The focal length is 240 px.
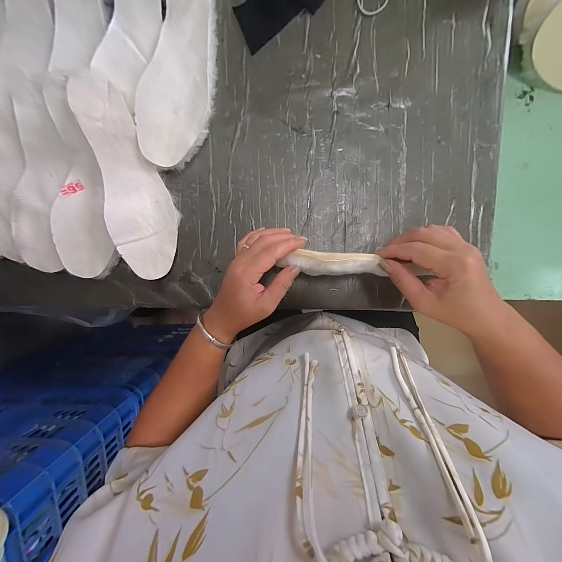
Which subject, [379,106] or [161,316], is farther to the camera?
[161,316]

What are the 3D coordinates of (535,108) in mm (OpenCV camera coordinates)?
(384, -260, 361)

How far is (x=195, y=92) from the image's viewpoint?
33.7cm

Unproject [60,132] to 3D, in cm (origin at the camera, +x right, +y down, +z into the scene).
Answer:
(-30.5, -20.5, 33.1)

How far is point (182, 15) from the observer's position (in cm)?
32.6

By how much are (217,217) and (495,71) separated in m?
0.419

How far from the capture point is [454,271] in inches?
8.49

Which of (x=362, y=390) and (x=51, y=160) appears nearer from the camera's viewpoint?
(x=362, y=390)

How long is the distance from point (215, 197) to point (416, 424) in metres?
0.364

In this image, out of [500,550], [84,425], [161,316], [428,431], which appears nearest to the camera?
[500,550]

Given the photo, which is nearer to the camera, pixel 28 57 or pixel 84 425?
pixel 28 57

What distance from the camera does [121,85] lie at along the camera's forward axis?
32.3 cm

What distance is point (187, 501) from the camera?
0.551ft

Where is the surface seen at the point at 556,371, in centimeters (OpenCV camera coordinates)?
(27.9, 9.2, 24.2)

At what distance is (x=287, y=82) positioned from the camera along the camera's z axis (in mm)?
340

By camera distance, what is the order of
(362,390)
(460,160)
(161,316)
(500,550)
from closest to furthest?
(500,550)
(362,390)
(460,160)
(161,316)

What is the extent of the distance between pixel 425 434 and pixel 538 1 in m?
0.521

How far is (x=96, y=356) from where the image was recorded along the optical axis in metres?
0.962

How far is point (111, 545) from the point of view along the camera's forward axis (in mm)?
160

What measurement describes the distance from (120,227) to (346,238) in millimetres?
327

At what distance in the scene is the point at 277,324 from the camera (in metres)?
0.451

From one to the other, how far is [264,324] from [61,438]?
1.478ft

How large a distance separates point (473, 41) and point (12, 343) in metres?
1.217
